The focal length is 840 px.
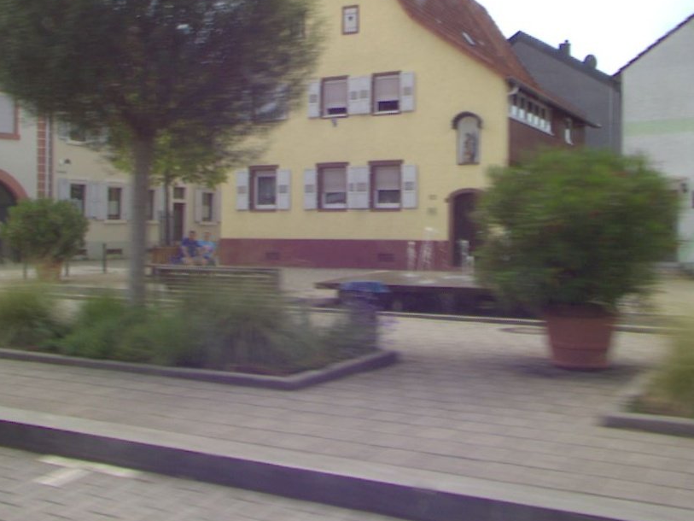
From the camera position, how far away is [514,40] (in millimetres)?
42478

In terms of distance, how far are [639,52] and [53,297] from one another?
21.2 metres

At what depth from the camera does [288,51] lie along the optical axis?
8.51 m

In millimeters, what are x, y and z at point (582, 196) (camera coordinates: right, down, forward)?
(2111, -552, 7501)

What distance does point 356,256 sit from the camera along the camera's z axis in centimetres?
2829

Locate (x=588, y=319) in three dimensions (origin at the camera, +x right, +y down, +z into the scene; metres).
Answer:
(2.21, 0.51, 7.71)

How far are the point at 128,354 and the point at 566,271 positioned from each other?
4.13m

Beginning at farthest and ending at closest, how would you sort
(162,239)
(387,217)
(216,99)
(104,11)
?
(387,217) > (162,239) > (216,99) > (104,11)

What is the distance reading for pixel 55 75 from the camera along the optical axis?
24.9 feet

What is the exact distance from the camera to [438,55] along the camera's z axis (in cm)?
2669

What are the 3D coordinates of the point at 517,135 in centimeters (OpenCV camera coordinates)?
(584, -412, 2847)

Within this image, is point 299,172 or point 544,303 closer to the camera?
point 544,303

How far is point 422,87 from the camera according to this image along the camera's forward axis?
88.5 feet

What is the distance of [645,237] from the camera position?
749cm

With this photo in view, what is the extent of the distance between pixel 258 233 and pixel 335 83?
5839mm

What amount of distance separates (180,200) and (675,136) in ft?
74.6

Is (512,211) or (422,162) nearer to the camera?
(512,211)

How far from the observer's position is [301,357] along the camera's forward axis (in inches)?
292

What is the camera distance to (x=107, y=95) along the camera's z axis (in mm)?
8056

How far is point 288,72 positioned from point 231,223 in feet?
75.0

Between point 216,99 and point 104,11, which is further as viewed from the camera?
point 216,99

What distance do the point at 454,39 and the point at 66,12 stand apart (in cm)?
2221

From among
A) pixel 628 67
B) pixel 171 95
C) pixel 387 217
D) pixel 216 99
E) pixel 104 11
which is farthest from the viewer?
pixel 387 217
